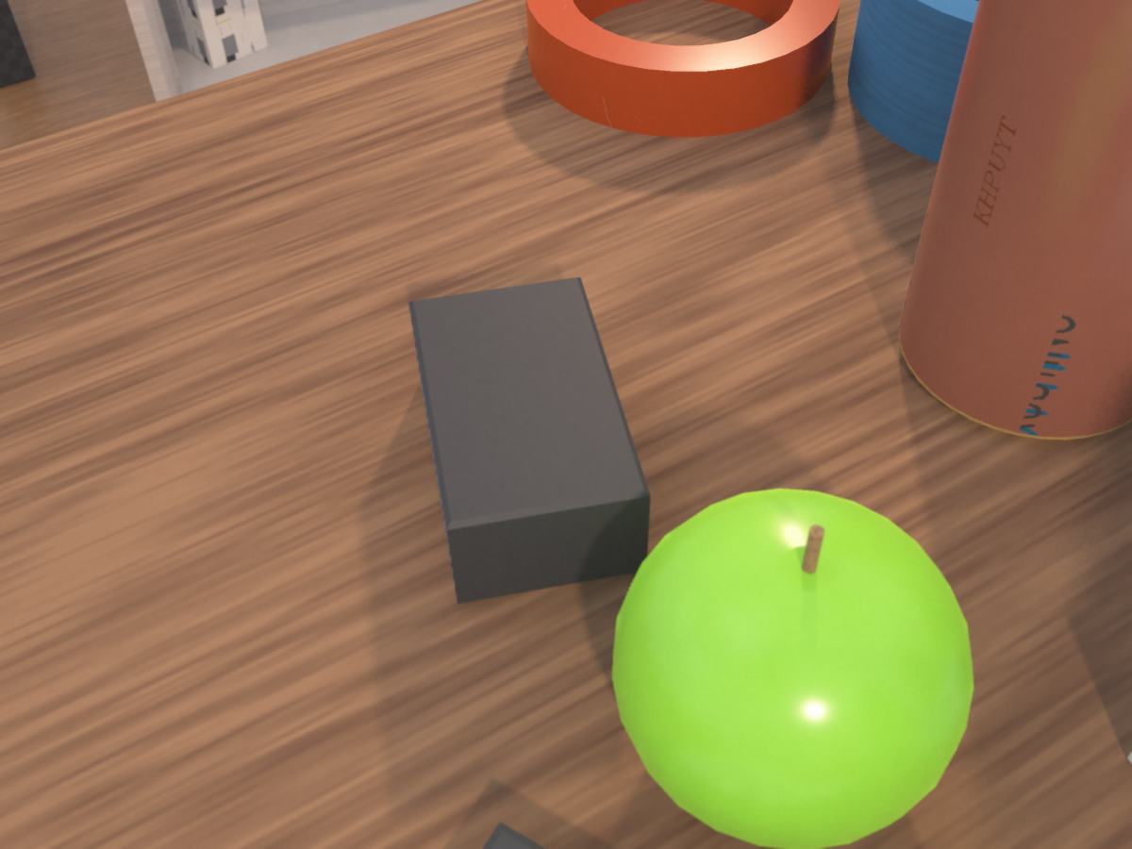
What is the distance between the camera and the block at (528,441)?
About 26.6cm.
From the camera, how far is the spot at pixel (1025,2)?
About 23.5cm.
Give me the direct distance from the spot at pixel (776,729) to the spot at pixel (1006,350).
About 13.0cm.
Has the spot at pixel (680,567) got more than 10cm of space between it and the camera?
Yes.
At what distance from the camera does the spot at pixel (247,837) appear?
About 23.6cm.
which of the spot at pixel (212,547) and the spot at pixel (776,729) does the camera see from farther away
The spot at pixel (212,547).
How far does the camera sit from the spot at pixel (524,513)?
About 25.3cm.
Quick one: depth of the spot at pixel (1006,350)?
About 28.3cm.
